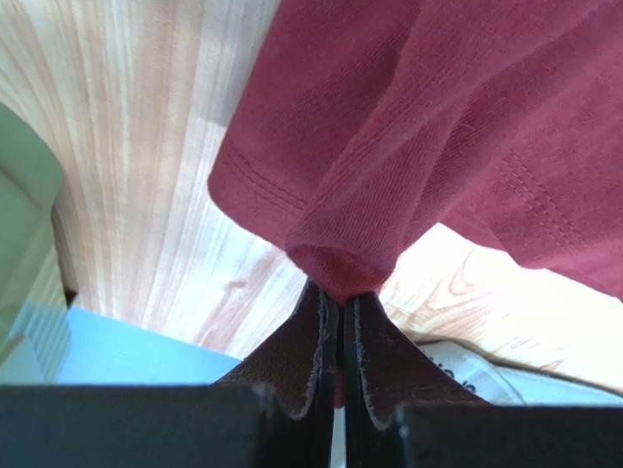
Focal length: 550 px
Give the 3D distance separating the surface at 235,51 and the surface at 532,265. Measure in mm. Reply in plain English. Straight-line distance, the surface at 235,51 to the surface at 532,265: 124 mm.
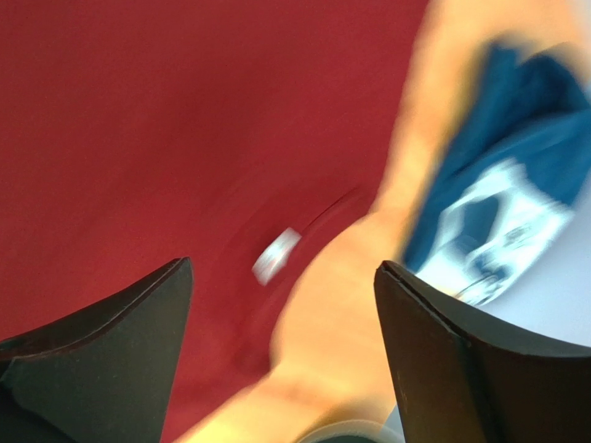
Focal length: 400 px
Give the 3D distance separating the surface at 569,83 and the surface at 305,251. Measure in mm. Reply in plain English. Straight-line distance, the surface at 569,83 to the surface at 305,251: 251 mm.
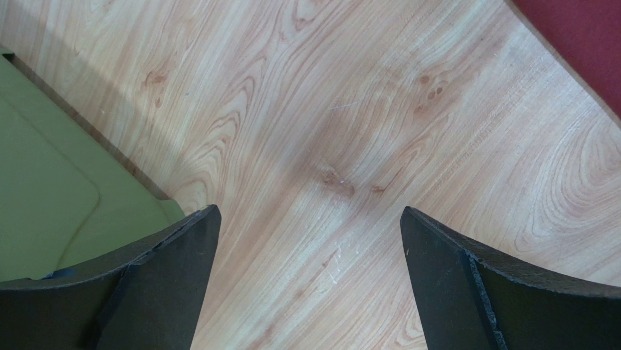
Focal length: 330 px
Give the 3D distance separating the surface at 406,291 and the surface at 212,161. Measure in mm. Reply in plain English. Straight-line distance, the surface at 406,291 to the surface at 212,161: 185 mm.
